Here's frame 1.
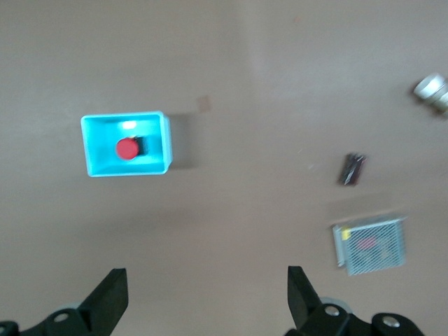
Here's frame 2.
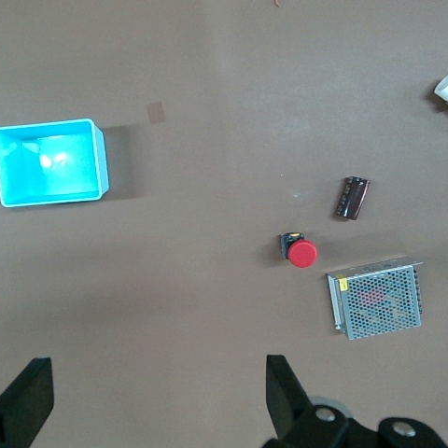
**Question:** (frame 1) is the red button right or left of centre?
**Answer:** Left.

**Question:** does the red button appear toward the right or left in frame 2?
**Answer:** Right.

